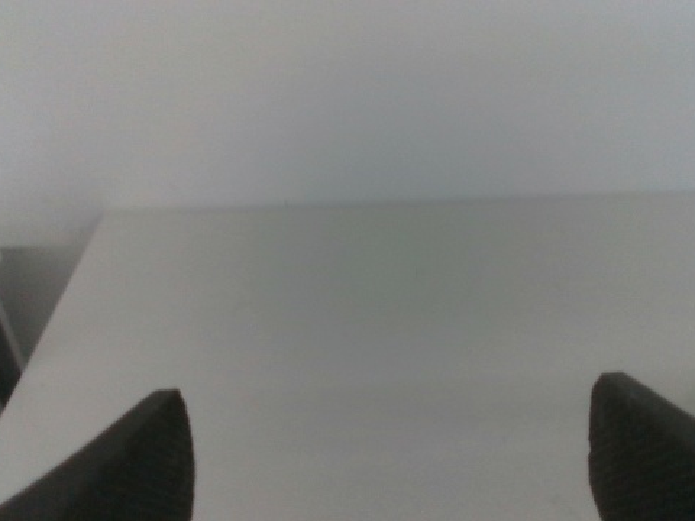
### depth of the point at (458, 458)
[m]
~0.398 m.

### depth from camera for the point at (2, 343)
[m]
~0.461 m.

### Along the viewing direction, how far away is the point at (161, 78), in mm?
~589 mm.

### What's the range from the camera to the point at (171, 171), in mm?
~642 mm.

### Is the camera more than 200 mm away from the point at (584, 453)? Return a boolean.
True

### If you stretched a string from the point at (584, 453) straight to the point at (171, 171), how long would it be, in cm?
~44.7 cm.

